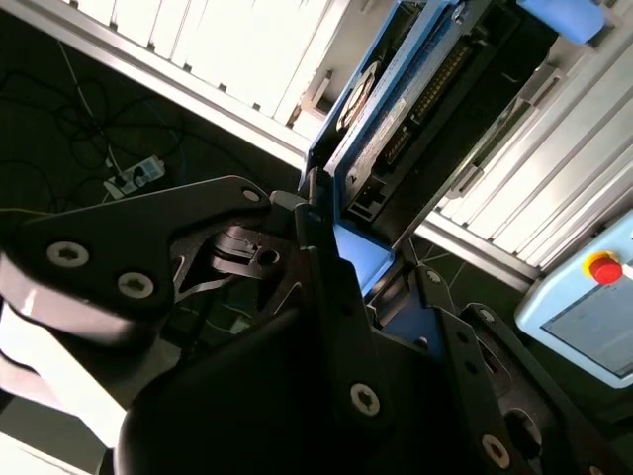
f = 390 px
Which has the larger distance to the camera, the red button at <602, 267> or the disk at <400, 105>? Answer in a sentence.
Of the red button at <602, 267> and the disk at <400, 105>, the one farther from the camera is the red button.
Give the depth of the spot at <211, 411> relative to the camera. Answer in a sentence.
From the look of it, the spot at <211, 411> is 6.0 cm from the camera.
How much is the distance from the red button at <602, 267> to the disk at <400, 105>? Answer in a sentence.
Between the red button at <602, 267> and the disk at <400, 105>, the distance is 42.3 cm.
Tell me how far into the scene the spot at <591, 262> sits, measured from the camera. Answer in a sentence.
Seen from the camera, the spot at <591, 262> lies at a depth of 44.3 cm.
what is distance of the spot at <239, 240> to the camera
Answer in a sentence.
The image puts the spot at <239, 240> at a depth of 10.6 cm.
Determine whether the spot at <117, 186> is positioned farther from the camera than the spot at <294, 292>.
yep
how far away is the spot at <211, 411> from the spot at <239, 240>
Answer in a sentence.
In the real scene, the spot at <239, 240> and the spot at <211, 411> are separated by 5.3 cm, point to point.
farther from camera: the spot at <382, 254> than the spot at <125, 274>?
yep
